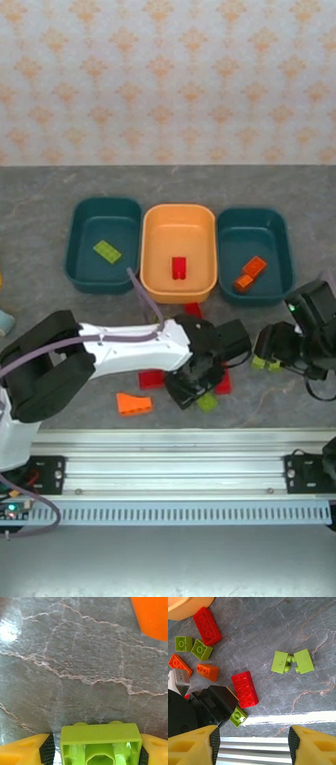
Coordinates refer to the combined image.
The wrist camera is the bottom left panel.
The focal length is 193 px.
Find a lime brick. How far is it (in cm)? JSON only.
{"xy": [100, 749], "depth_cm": 7.9}
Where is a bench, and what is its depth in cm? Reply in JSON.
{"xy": [82, 661], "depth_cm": 7.2}
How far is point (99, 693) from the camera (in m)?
0.079
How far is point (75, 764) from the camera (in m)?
0.086
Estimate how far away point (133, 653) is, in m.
0.072
